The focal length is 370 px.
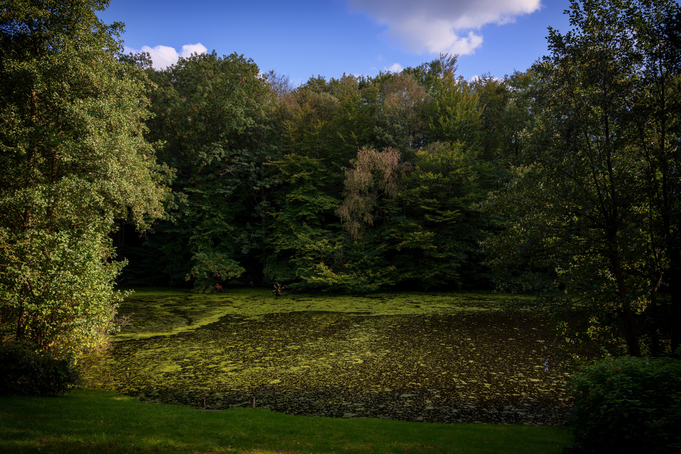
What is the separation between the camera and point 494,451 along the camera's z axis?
212 inches

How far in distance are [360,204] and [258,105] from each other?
1115 centimetres

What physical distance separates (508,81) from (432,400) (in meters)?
32.3

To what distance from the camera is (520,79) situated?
30281mm

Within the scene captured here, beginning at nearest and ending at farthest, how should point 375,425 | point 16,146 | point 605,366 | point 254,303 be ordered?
1. point 605,366
2. point 375,425
3. point 16,146
4. point 254,303

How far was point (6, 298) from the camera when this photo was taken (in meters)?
8.02

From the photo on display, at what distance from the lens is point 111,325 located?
10.5 m

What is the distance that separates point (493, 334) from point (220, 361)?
379 inches

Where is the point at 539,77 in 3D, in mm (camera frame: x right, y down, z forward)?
(4279, -3198, 7898)

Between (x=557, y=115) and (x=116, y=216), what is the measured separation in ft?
44.6

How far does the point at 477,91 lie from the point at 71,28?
28.6m

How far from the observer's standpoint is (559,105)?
7508 mm

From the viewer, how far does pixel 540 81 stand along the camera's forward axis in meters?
8.00

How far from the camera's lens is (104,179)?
1092 centimetres

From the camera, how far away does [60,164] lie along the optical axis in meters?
10.9

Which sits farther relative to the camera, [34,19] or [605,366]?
[34,19]

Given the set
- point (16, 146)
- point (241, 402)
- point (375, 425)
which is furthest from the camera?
point (16, 146)

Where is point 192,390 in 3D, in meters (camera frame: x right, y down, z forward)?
(-3.37, 3.72, 8.36)

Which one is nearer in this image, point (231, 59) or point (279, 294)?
point (279, 294)

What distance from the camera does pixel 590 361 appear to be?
7.99 m

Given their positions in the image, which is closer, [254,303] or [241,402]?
[241,402]

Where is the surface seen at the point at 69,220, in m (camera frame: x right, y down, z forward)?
(-7.48, -0.17, 10.16)

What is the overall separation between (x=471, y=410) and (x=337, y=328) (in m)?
7.98
